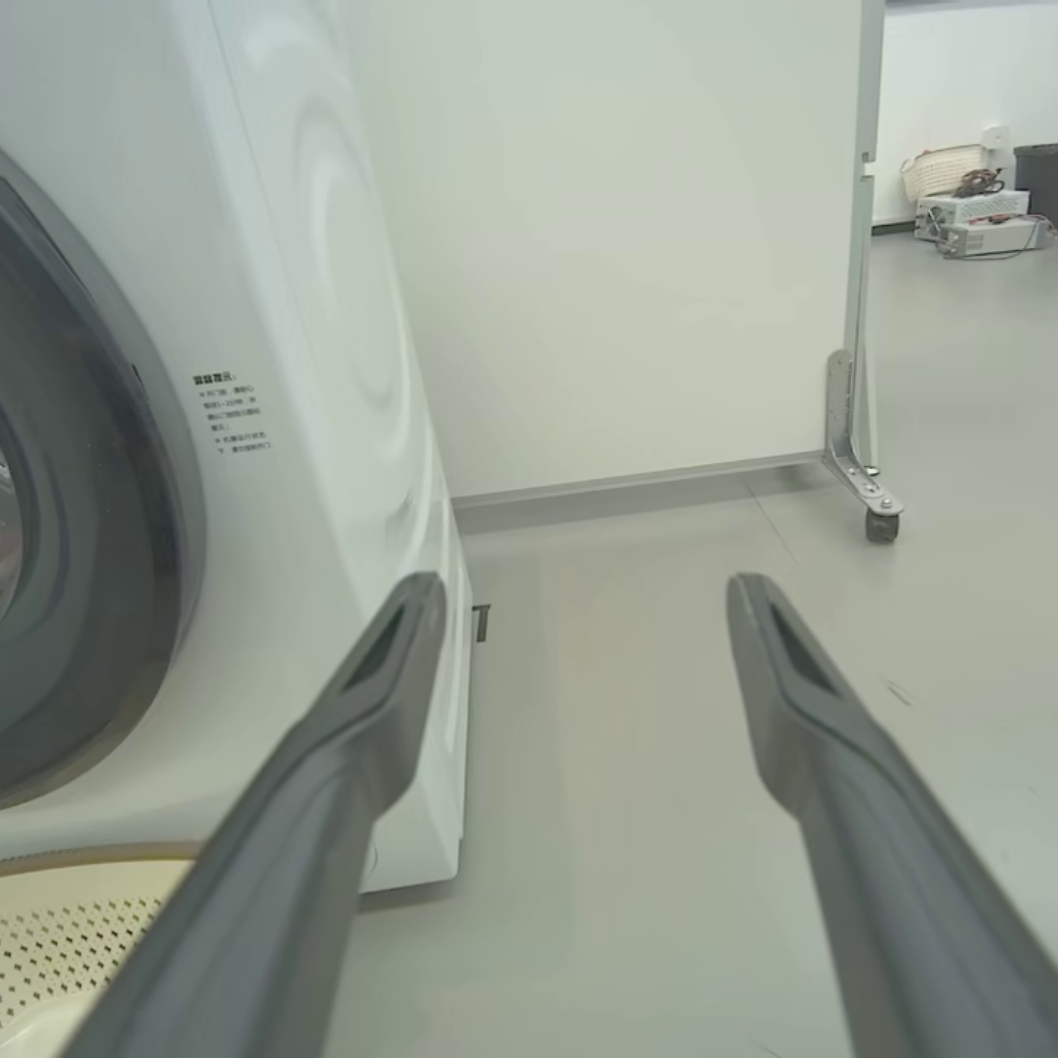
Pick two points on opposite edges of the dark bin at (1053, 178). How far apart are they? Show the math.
Actual span ≈ 25.3 cm
Edges: (1053, 143), (1053, 224)
Span in pixels = 224 - 143 = 81 px
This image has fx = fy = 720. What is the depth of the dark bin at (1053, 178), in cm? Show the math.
Depth = focal length * actual span / span in pixels = 720 * 25.3 / 81 = 224.9 cm
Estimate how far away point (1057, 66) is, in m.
2.46
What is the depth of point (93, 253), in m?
0.33
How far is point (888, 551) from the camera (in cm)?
92.3
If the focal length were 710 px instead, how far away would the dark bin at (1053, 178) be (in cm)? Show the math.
Depth = focal length * actual span / span in pixels = 710 * 25.3 / 81 = 221.8 cm
